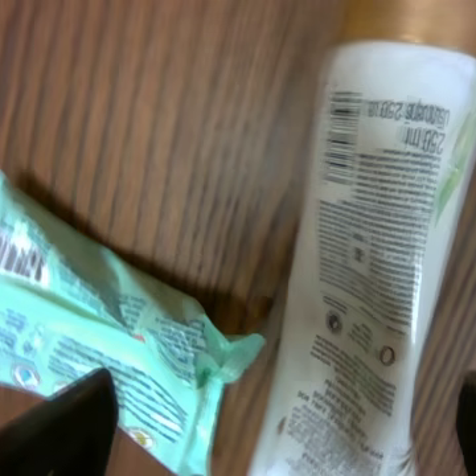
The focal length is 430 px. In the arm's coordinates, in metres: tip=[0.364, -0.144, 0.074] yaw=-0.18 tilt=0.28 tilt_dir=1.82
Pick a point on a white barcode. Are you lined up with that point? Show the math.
White barcode: at (13, 257)
Where the gripper would land: (308, 286)
Error right in the image ~ -0.114 m
Error up in the image ~ 0.013 m
Image right, in the arm's axes = (cos(yaw), sin(yaw)) = (cos(-0.18), sin(-0.18)) = (0.984, -0.179)
Image up, in the arm's axes = (-sin(yaw), cos(yaw)) = (0.179, 0.984)
Move = error right * image right + error up * image up = -0.114 * (0.984, -0.179) + 0.013 * (0.179, 0.984) = (-0.110, 0.033) m
New position = tip + move = (0.364, -0.144) + (-0.110, 0.033) = (0.254, -0.111) m
Length of the move = sqrt((-0.110)**2 + 0.033**2) = 0.115 m
Lined up (within 0.02 m)? 0.115 >= 0.02, so no
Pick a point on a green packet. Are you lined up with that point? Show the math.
Green packet: at (54, 312)
Where the gripper would land: (308, 286)
Error right in the image ~ -0.096 m
Error up in the image ~ -0.007 m
Image right, in the arm's axes = (cos(yaw), sin(yaw)) = (cos(-0.18), sin(-0.18)) = (0.984, -0.179)
Image up, in the arm's axes = (-sin(yaw), cos(yaw)) = (0.179, 0.984)
Move = error right * image right + error up * image up = -0.096 * (0.984, -0.179) + (-0.007) * (0.179, 0.984) = (-0.096, 0.010) m
New position = tip + move = (0.364, -0.144) + (-0.096, 0.010) = (0.268, -0.134) m
Length of the move = sqrt((-0.096)**2 + 0.010**2) = 0.097 m
Lined up (within 0.02 m)? 0.097 >= 0.02, so no
